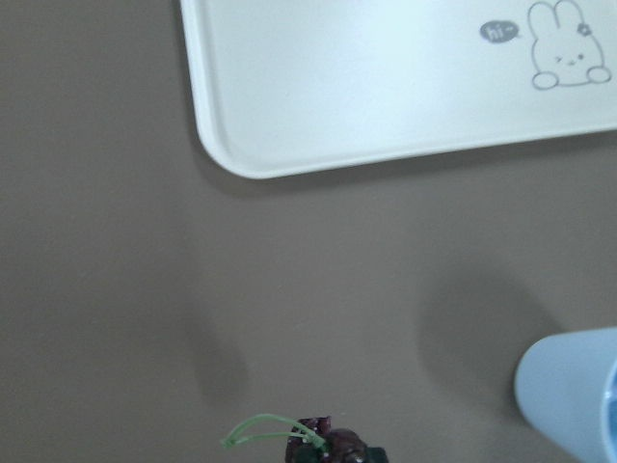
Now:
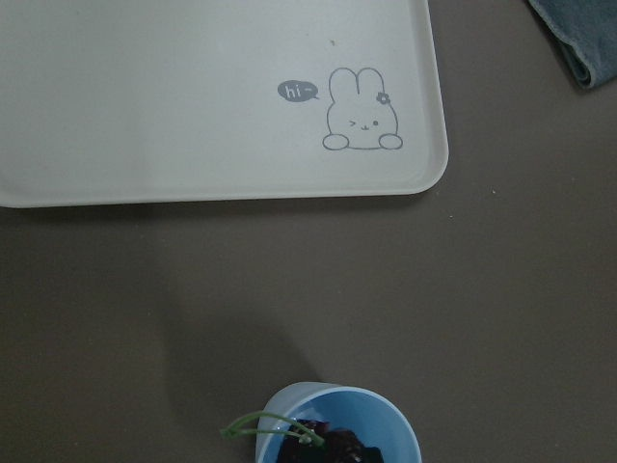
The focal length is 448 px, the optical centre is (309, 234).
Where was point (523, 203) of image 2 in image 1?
out of view
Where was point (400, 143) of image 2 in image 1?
[609, 75]
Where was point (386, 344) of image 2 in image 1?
out of view
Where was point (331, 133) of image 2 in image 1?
[539, 72]
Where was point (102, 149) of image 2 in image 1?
[322, 112]
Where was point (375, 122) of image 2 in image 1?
[580, 56]
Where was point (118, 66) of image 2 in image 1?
[321, 24]
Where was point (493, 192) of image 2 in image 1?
out of view
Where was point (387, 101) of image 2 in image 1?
[588, 33]
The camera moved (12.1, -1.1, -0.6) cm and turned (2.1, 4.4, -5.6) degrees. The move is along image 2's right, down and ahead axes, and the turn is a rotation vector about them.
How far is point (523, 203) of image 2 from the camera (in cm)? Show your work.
Match in image 1: out of view, so can't triangulate
Depth ~ 34.2 cm
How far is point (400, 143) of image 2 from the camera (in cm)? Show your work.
Match in image 1: (609, 75)
Lens distortion: small
With the camera's turn undone = (609, 75) rotated by (-2.1, -4.4, 5.6) degrees = (571, 127)
Disparity in x = 571 - 400 = 171 px
Pixels from centre = 571 - 309 = 262 px
Depth = (focal length * move right - pixels from centre * move ahead) / disparity = (448 * 12.1 - 262 * (-0.6)) / 171 = (5420.8 - (-157.2)) / 171 = 5578 / 171 = 32.6 cm
